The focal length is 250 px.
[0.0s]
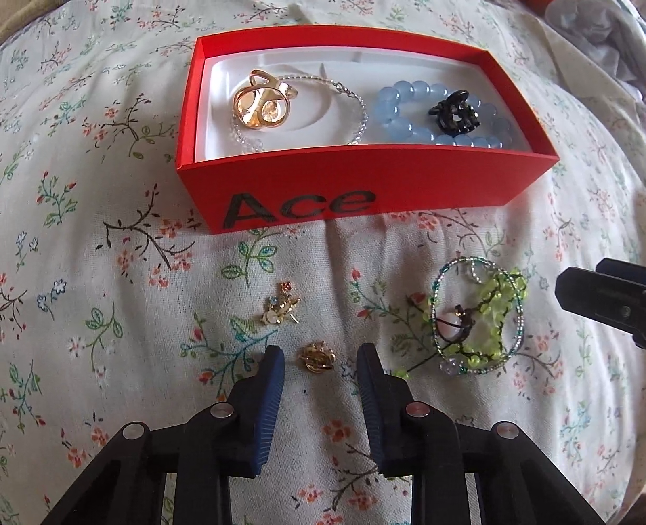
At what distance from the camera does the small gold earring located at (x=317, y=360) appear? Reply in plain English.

The camera is 12.9 cm from the small gold earring located at (x=317, y=360).

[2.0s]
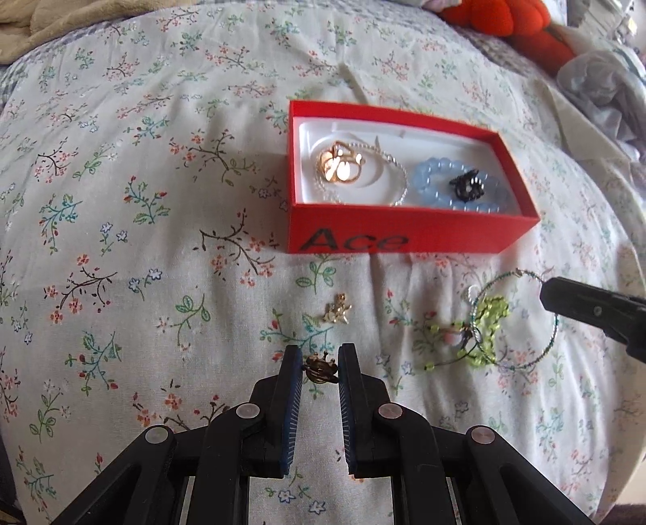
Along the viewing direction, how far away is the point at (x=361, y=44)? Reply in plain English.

Maybe 33.0 cm.

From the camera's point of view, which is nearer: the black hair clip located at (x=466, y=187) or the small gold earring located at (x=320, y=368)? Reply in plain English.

That would be the small gold earring.

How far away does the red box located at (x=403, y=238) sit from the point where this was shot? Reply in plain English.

The depth is 19.1 cm.

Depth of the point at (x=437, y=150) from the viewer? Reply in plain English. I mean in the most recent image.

Looks like 21.0 cm.

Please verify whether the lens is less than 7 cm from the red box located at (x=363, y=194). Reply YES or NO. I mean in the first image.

NO

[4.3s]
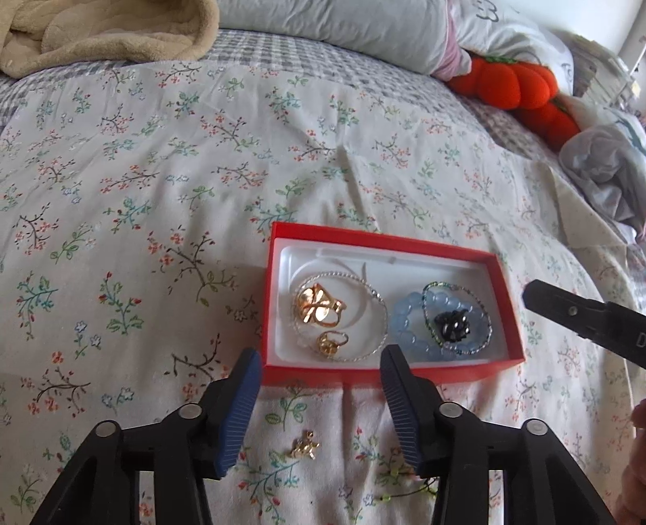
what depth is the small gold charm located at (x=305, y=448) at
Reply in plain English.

16.7 cm, roughly.

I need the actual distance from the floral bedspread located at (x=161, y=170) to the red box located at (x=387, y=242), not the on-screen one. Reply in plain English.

About 23.1 cm, straight-line.

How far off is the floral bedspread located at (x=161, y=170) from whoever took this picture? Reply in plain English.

The floral bedspread located at (x=161, y=170) sits about 25.5 cm away.

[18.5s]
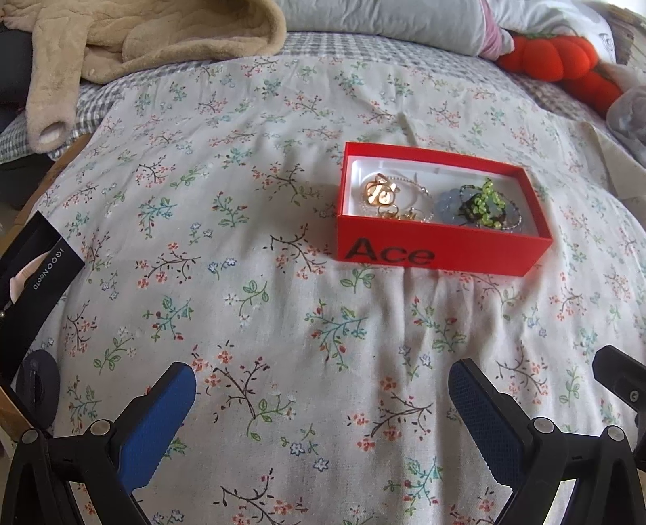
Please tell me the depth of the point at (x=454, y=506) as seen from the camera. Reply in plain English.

Roughly 13.5 cm from the viewpoint.

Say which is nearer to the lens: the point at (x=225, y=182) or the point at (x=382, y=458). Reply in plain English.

Going with the point at (x=382, y=458).

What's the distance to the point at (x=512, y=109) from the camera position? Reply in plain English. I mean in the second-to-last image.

Looks like 60.2 cm.

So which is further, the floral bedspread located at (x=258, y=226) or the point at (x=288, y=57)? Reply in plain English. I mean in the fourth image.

The point at (x=288, y=57), I'd say.

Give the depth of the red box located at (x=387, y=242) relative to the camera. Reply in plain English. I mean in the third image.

It's roughly 20.3 cm from the lens.

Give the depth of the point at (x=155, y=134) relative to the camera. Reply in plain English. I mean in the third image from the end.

Somewhere near 21.4 cm.

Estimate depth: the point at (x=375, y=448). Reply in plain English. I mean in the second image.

I'd estimate 6.9 cm.

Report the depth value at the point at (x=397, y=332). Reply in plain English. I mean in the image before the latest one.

Estimated at 18.3 cm.

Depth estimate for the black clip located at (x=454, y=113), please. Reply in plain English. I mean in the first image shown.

Roughly 12.0 cm.

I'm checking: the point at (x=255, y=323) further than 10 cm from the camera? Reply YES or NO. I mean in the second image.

YES

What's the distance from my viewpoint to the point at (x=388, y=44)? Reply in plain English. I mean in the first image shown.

13.2 cm, roughly.

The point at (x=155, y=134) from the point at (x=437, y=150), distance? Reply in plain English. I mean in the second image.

Somewhere around 24.5 cm.

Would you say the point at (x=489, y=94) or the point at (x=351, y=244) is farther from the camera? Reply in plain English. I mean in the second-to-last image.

The point at (x=489, y=94) sits farther back.

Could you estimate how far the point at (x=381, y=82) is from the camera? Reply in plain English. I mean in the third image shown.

44.2 cm from the camera.

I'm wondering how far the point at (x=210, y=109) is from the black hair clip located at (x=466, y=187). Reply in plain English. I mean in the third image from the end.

I get 23.6 cm.

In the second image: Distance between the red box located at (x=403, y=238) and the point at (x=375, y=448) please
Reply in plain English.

I get 14.6 cm.

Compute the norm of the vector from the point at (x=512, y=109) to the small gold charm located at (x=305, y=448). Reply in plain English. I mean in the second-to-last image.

Around 88.9 cm.

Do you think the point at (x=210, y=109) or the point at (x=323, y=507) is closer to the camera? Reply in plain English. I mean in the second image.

Closer: the point at (x=323, y=507)

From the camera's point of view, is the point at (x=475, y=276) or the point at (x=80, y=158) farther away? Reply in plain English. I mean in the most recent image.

The point at (x=80, y=158) is further.

